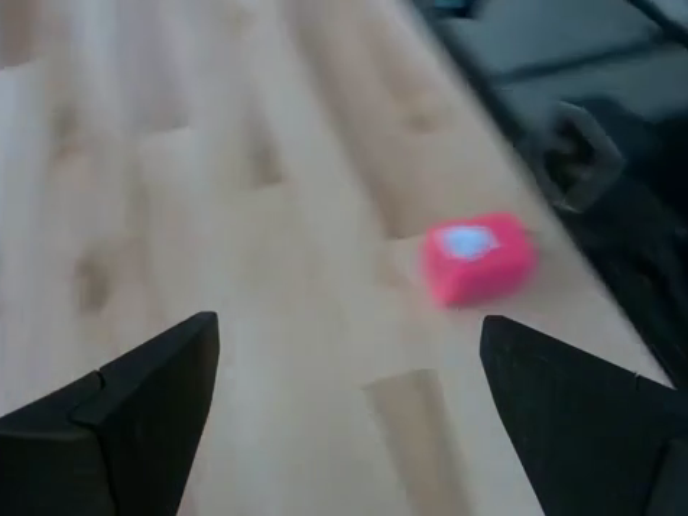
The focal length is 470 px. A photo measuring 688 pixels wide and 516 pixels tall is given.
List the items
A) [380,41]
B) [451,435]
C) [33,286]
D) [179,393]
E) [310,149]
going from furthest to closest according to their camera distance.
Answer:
1. [380,41]
2. [310,149]
3. [33,286]
4. [451,435]
5. [179,393]

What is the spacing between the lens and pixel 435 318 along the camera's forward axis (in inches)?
9.30

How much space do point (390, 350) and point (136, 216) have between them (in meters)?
0.160

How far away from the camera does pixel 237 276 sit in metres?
0.243

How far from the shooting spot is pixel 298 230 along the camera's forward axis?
0.260 m

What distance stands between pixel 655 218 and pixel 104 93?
33.9cm

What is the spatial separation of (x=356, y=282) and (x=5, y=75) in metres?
0.300

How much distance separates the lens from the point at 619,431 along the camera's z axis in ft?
0.224

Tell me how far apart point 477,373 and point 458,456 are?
3.9cm

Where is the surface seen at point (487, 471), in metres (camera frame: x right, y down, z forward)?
(0.060, 0.090, 0.200)

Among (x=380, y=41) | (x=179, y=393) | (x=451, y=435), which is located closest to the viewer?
(x=179, y=393)

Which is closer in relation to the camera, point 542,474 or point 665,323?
point 542,474

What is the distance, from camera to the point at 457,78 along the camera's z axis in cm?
33.5

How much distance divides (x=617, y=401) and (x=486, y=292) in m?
0.167

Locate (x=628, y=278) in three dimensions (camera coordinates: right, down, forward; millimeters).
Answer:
(145, 10, 249)

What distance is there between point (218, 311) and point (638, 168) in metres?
0.210

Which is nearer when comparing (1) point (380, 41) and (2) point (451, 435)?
(2) point (451, 435)

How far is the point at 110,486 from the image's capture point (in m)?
0.059

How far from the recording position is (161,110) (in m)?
0.306

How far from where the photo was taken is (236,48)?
345 millimetres

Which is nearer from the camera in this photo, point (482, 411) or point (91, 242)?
point (482, 411)

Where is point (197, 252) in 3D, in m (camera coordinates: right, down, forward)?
(-0.080, -0.003, 0.249)

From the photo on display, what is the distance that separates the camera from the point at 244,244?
25.3cm
